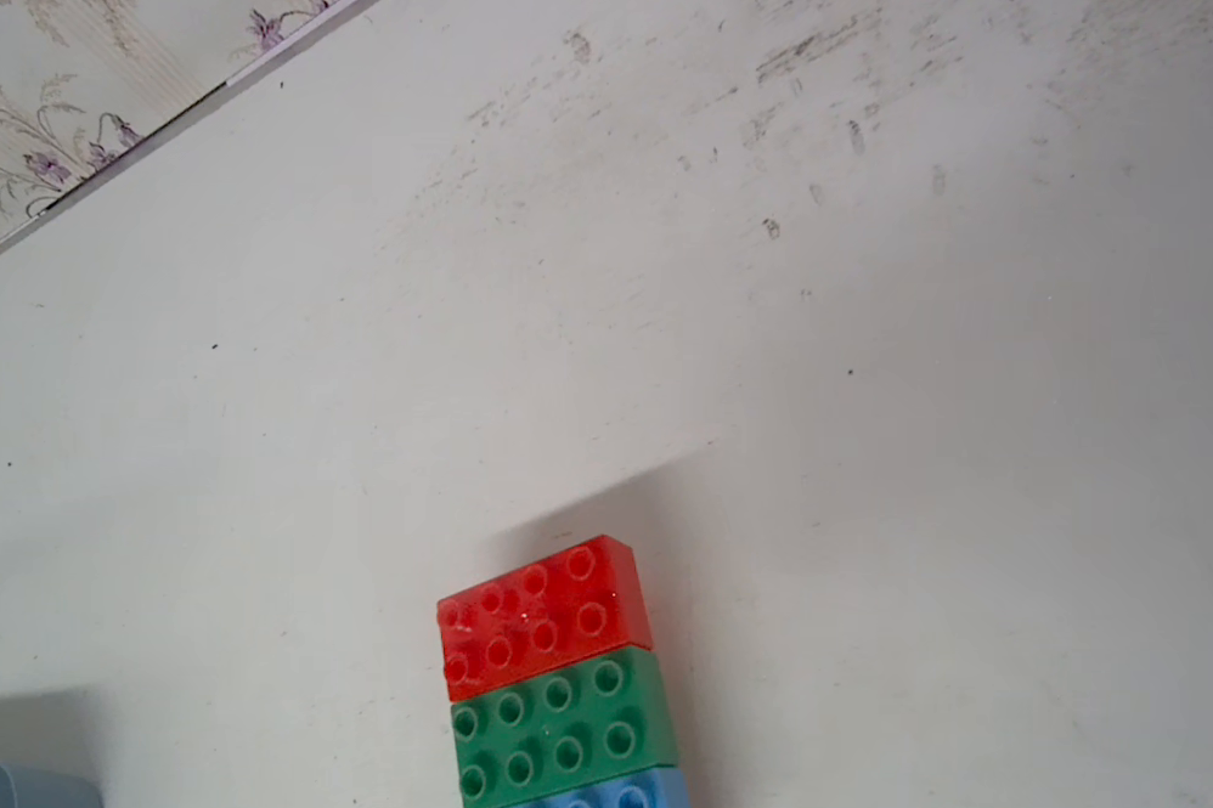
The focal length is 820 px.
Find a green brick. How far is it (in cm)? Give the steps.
Location: (570, 729)
Endpoints: (457, 755), (665, 702)
Span in pixels = √((665 - 457)² + (755 - 702)²) = 215 px
True span ≈ 6.6 cm
Depth = focal length · true span / span in pixels = 820 · 6.6 / 215 = 25.2 cm
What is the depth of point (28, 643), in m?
0.422
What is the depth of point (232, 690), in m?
0.350
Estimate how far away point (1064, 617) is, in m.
0.220
